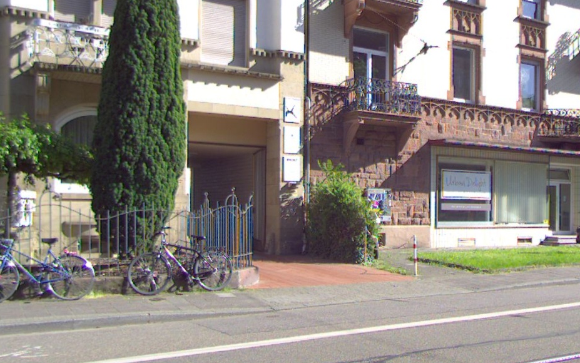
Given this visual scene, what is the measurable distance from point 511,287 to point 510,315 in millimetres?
3651

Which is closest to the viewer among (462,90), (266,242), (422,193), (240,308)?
(240,308)

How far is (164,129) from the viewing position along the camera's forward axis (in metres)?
11.6

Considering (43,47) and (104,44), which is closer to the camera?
(104,44)

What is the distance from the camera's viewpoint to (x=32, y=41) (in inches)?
613

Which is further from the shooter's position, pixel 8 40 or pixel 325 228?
pixel 325 228

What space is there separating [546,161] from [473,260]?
460 inches

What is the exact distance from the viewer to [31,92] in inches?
594

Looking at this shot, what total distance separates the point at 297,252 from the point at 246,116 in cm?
434

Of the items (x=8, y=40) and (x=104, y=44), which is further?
(x=8, y=40)

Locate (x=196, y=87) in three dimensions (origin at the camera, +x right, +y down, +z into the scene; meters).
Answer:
(-2.51, -2.44, 17.38)

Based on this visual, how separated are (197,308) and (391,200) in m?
12.1

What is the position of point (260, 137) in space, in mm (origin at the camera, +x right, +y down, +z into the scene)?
(-852, -1284, 19177)

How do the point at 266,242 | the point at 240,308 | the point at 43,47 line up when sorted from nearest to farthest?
the point at 240,308 → the point at 43,47 → the point at 266,242

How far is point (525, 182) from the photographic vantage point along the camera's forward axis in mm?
23296

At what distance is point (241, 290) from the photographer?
11085 millimetres

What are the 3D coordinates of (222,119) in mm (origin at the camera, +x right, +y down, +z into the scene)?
(-1949, -1760, 18614)

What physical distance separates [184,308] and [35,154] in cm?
407

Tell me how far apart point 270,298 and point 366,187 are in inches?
388

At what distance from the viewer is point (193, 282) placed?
11203mm

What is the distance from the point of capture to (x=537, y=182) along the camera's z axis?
2357 centimetres

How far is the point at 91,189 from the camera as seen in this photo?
11.4 m

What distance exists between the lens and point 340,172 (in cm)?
1801
